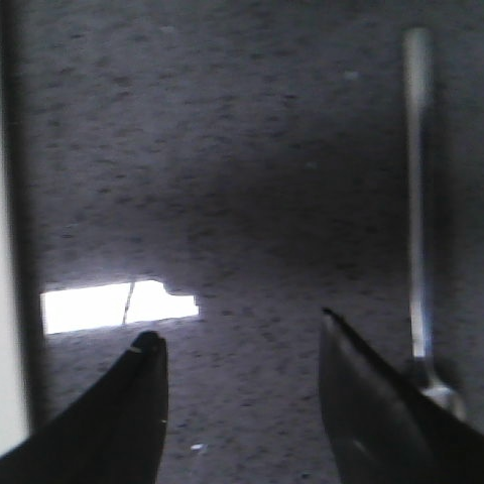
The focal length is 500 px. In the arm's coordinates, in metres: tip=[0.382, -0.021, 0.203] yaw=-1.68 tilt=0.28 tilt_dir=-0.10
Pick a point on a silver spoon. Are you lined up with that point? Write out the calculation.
Silver spoon: at (420, 243)
Spot straight below the gripper: (247, 289)
Gap right in the image ≈ 0.072 m
Gap up in the image ≈ 0.017 m
Image right, in the arm's axes = (cos(yaw), sin(yaw)) = (cos(-1.68), sin(-1.68)) = (-0.109, -0.994)
Image up, in the arm's axes = (-sin(yaw), cos(yaw)) = (0.994, -0.109)
Move = gap right × image right + gap up × image up = 0.072 × (-0.109, -0.994) + 0.017 × (0.994, -0.109) = (0.009, -0.073) m
Goal = tip + move = (0.382, -0.021) + (0.009, -0.073) = (0.391, -0.094) m
Distance to move = √(0.009² + (-0.073)²) = 0.074 m
Lined up (within 0.02 m)? 0.074 ≥ 0.02, so no
